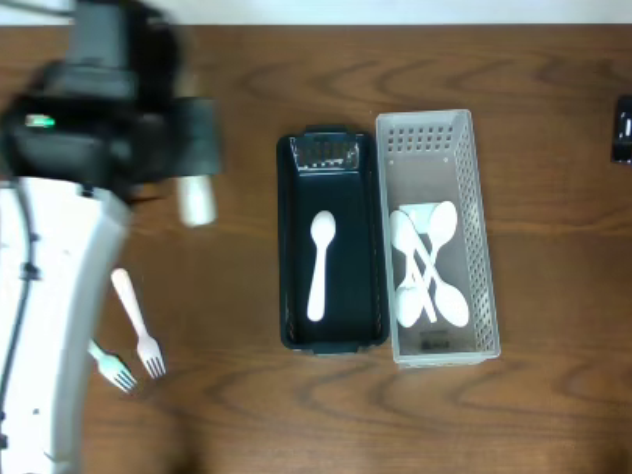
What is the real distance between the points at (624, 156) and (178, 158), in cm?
43.7
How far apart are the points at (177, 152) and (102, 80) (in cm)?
11.6
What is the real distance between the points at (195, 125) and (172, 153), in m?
0.041
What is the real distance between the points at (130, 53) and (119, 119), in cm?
7.9
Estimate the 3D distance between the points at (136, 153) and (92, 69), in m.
0.071
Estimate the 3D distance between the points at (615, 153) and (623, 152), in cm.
0.8
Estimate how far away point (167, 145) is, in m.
0.566
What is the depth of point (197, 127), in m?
0.610
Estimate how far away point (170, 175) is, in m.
0.619
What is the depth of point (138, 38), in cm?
50.3
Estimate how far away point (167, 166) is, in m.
0.597
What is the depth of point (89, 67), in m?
0.485
